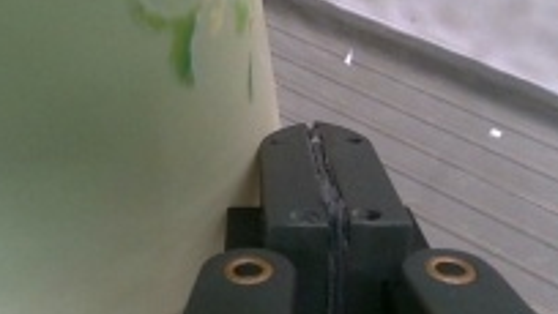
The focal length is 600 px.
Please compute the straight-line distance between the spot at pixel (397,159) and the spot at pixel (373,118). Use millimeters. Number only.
16
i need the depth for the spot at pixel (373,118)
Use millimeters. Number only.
193
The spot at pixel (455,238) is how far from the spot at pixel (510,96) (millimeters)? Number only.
53
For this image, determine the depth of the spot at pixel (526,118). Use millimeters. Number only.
188
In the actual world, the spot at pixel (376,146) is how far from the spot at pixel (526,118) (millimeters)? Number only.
48
